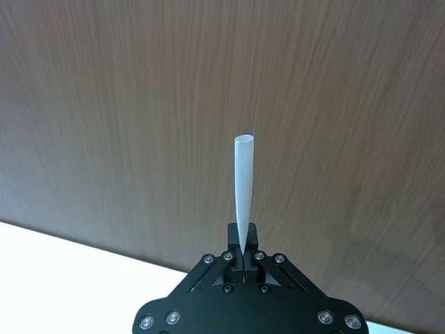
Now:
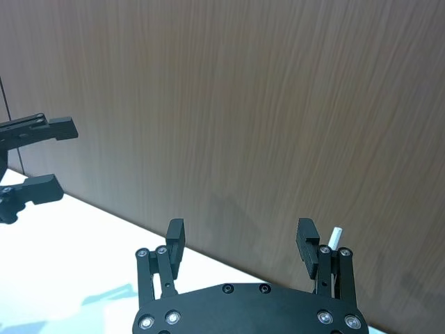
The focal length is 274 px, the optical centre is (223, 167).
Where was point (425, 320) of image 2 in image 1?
[357, 295]
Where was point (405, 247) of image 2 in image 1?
[338, 241]
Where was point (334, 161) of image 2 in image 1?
[262, 169]
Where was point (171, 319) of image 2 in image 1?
on the gripper
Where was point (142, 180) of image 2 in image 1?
[61, 196]
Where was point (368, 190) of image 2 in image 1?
[299, 194]
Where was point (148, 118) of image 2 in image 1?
[48, 131]
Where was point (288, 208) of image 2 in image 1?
[223, 214]
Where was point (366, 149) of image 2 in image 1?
[293, 156]
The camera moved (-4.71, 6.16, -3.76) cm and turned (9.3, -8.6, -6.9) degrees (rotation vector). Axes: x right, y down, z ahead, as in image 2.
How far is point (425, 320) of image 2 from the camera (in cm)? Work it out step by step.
Match in image 1: (357, 295)
Lens distortion: small
With the camera's turn undone = (357, 295) rotated by (-9.3, 8.6, 6.9) degrees = (408, 392)
Parallax in y = 392 - 320 = 72 px
Pixels from centre = 392 - 167 = 225 px
Depth = (focal length * move down - pixels from centre * move ahead) / parallax = (274 * 6.16 - 225 * (-3.76)) / 72 = (1687.84 - (-846)) / 72 = 2533.84 / 72 = 35.2 cm
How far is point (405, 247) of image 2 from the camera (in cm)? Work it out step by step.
Match in image 1: (338, 241)
Lens distortion: small
With the camera's turn undone = (338, 241) rotated by (-9.3, 8.6, 6.9) degrees = (386, 318)
Parallax in y = 318 - 247 = 71 px
Pixels from centre = 318 - 167 = 151 px
Depth = (focal length * move down - pixels from centre * move ahead) / parallax = (274 * 6.16 - 151 * (-3.76)) / 71 = (1687.84 - (-567.76)) / 71 = 2255.6 / 71 = 31.8 cm
